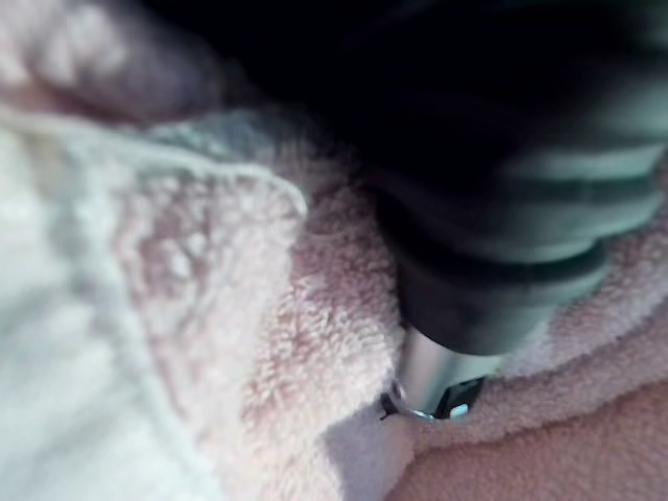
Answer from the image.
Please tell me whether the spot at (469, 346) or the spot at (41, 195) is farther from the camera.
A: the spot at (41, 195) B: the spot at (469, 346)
B
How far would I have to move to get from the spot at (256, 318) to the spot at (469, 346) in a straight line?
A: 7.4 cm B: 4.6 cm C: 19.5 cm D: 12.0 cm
B
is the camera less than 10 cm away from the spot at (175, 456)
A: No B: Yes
B
